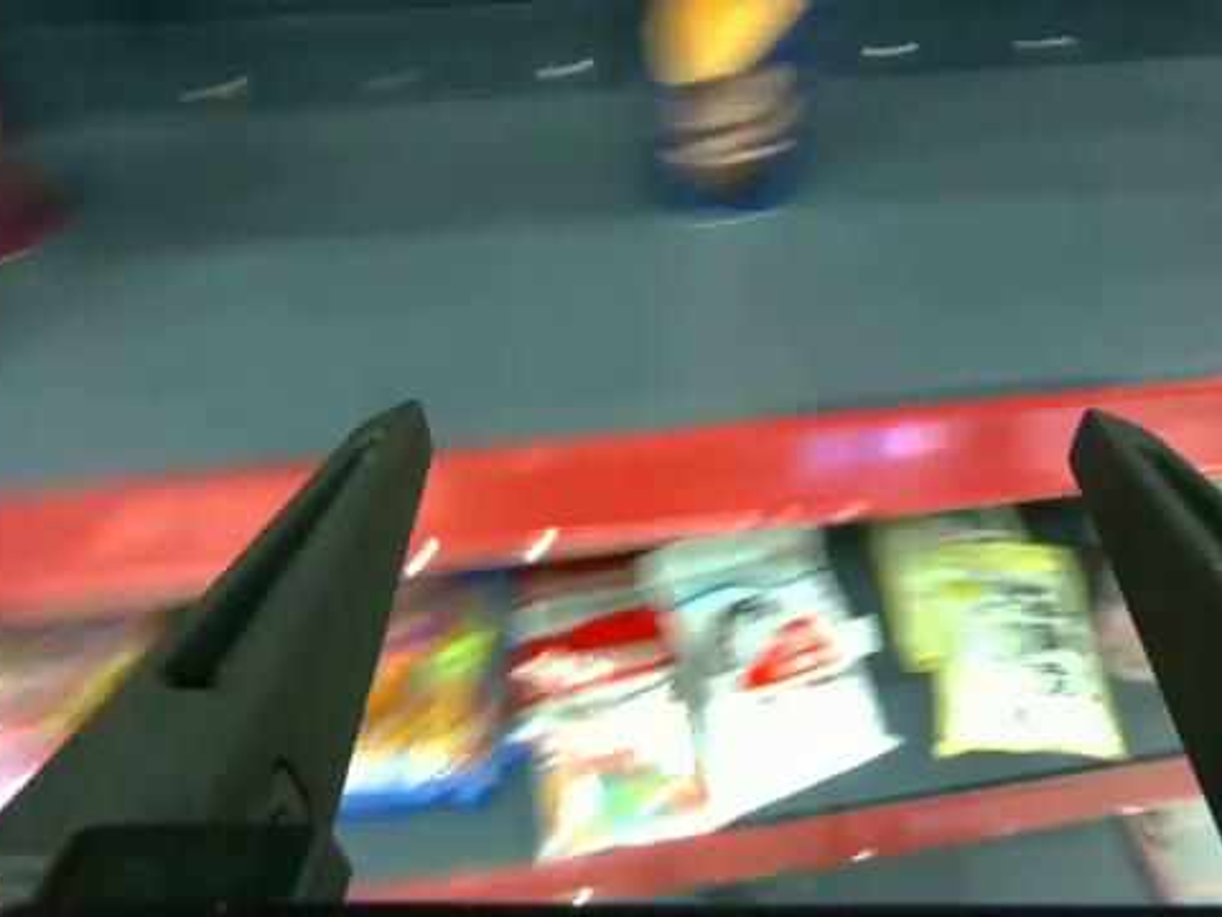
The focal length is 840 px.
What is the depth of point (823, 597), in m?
0.685
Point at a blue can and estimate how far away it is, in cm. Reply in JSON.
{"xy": [726, 47], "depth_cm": 33.8}
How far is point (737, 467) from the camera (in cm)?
30.1
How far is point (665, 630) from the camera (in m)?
0.665
